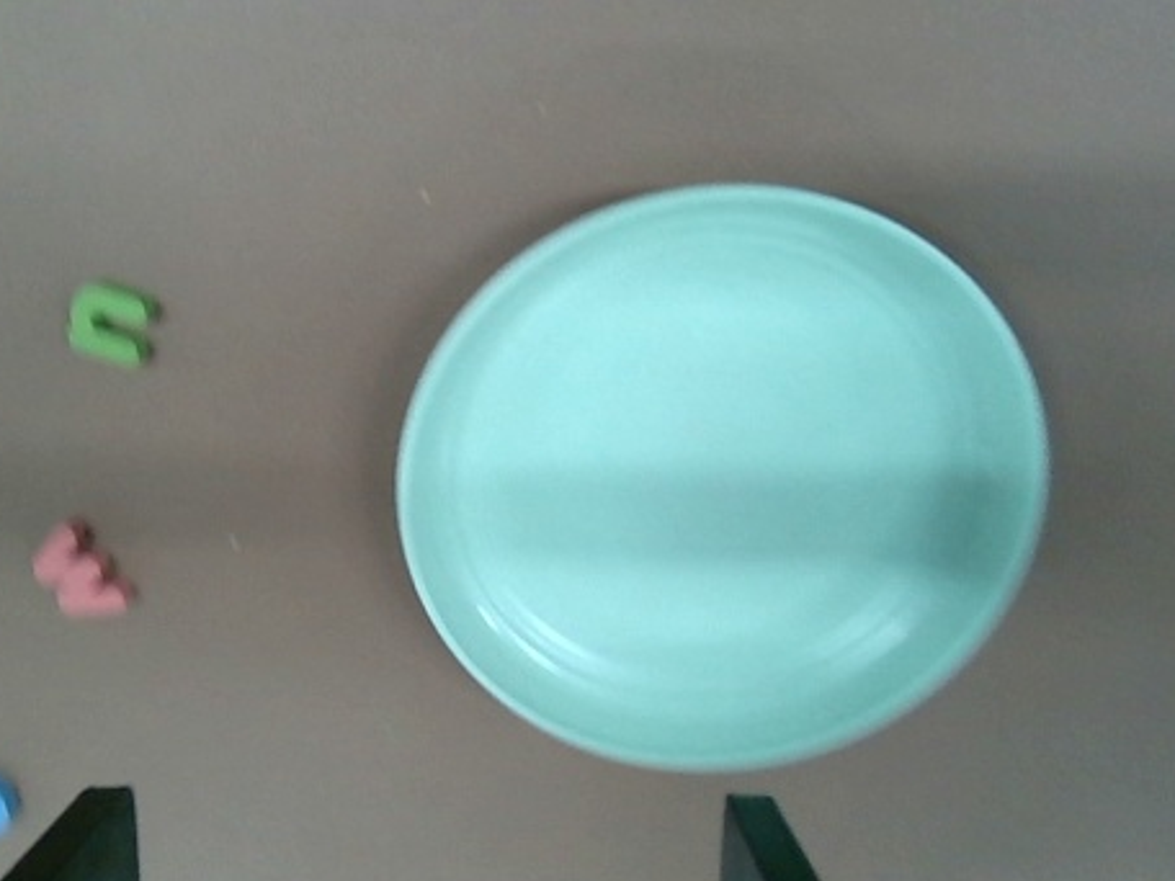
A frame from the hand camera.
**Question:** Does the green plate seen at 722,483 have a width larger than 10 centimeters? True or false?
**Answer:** true

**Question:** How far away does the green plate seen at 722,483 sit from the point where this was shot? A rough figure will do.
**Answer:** about 33 centimeters

